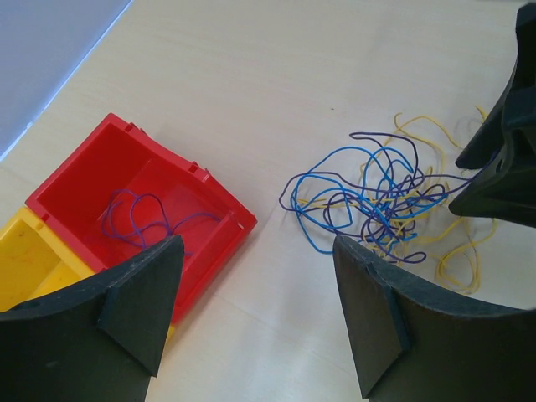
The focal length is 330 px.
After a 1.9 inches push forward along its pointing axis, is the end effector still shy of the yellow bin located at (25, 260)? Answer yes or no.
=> yes
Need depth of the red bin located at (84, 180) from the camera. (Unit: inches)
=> Approximately 13.2 inches.
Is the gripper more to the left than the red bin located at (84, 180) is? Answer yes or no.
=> no
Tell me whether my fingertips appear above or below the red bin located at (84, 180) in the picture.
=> Below.
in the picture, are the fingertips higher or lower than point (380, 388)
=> Higher.
